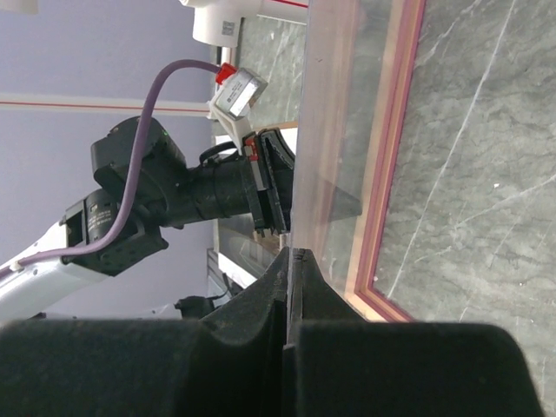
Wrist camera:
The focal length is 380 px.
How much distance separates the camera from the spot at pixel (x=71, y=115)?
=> roughly 78.7 cm
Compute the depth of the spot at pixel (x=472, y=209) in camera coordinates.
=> roughly 28.5 cm
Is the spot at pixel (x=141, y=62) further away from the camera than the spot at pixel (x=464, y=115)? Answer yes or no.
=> yes
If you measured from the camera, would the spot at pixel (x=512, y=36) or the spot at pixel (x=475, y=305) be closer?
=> the spot at pixel (x=512, y=36)
